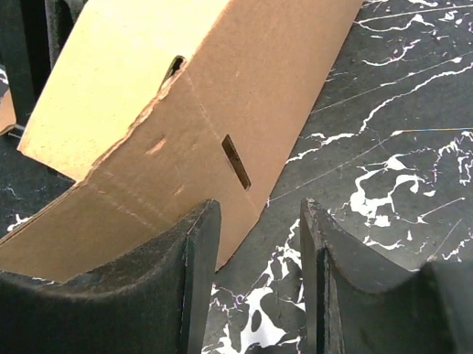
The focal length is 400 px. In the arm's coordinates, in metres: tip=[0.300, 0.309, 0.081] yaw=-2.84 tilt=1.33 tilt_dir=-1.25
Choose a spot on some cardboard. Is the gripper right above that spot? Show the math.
Cardboard: pixel (198, 58)
Going straight down, the gripper lands at: (272, 248)
Gap right in the picture ≈ -0.009 m
Gap up in the picture ≈ 0.023 m
Picture right, in the arm's axes = (cos(yaw), sin(yaw)) = (cos(-2.84), sin(-2.84)) = (-0.955, -0.297)
Picture up, in the arm's axes = (-sin(yaw), cos(yaw)) = (0.297, -0.955)
Move = gap right × picture right + gap up × picture up = -0.009 × (-0.955, -0.297) + 0.023 × (0.297, -0.955) = (0.015, -0.019) m
Goal = tip + move = (0.300, 0.309) + (0.015, -0.019) = (0.315, 0.290) m
Length of the move = √(0.015² + (-0.019)²) = 0.024 m
Lined up (within 0.02 m)? 0.024 ≥ 0.02, so no
